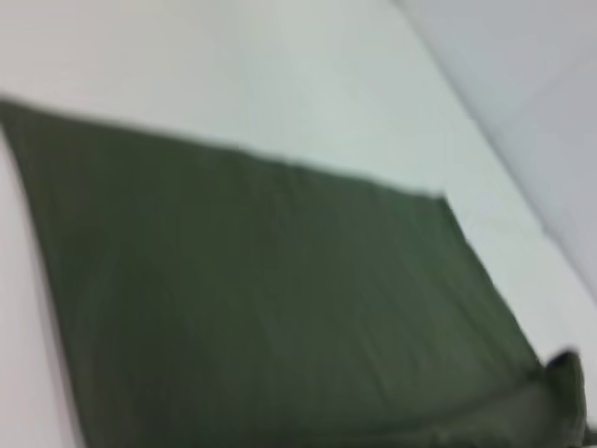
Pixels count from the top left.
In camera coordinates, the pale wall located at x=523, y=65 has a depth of 37.2 in.
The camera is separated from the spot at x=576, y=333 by 28.6 in.
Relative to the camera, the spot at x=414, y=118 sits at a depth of 33.2 in.
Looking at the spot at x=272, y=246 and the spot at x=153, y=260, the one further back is the spot at x=272, y=246.
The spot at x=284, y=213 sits 18.5 in from the camera.
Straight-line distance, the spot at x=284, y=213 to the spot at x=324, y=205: 2.4 in.
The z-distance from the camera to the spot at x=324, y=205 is 20.4 in.
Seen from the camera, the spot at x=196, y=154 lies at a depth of 17.4 in.
